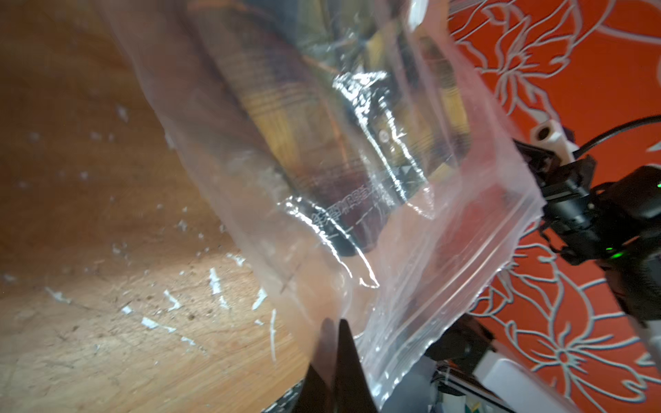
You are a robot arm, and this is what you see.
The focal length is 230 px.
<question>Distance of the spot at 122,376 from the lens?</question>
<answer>about 13.9 centimeters</answer>
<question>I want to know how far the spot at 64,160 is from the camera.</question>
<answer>about 11.7 centimeters</answer>
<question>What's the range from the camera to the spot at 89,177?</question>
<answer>about 12.4 centimeters</answer>
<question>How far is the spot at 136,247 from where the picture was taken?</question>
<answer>about 14.1 centimeters</answer>
